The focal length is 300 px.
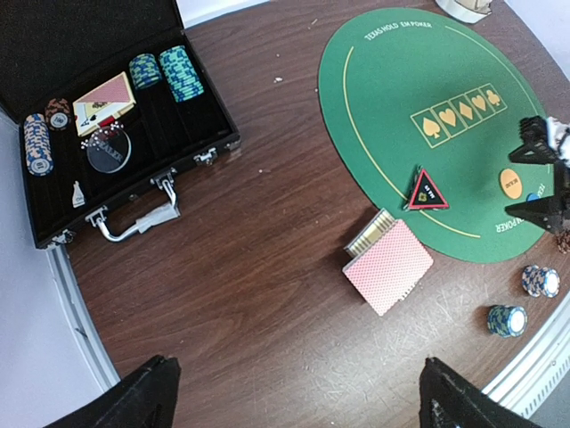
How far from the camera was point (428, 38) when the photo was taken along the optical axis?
435 millimetres

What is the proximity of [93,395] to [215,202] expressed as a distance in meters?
0.32

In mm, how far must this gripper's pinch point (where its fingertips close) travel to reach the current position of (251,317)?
239

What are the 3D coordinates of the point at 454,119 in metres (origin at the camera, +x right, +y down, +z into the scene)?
(0.250, -0.161, 0.400)

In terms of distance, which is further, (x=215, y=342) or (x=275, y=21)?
(x=275, y=21)

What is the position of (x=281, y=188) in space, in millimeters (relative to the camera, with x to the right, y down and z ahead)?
(-13, -41, 354)

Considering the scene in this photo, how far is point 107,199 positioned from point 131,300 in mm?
122

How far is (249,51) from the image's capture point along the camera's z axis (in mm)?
393

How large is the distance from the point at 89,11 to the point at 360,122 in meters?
0.40

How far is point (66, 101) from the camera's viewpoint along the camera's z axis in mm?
319

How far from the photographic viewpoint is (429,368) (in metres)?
0.09

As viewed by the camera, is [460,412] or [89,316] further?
[89,316]

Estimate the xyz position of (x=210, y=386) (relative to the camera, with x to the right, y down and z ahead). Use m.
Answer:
(-0.094, 0.186, 0.300)

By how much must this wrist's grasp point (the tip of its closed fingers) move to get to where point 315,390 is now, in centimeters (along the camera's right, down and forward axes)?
(2.5, 14.1, 21.7)

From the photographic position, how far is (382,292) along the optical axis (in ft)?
1.00

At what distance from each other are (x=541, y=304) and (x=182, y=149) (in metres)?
0.58

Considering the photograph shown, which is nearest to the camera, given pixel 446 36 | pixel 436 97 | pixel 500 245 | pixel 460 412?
pixel 460 412

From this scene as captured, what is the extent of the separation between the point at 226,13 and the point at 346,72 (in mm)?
229

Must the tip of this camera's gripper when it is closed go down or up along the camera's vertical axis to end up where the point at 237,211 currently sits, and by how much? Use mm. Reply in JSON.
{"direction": "up", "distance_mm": 66}

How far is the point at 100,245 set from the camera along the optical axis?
320 mm

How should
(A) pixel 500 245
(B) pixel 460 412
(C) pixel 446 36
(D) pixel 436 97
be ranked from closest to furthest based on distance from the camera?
(B) pixel 460 412, (A) pixel 500 245, (D) pixel 436 97, (C) pixel 446 36

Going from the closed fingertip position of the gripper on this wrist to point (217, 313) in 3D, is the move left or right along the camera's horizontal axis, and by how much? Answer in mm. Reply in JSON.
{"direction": "left", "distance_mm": 86}

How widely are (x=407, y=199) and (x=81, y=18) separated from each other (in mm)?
490

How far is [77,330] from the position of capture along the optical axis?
1.087 ft

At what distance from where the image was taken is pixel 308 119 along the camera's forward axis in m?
0.38

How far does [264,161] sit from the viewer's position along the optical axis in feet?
1.18
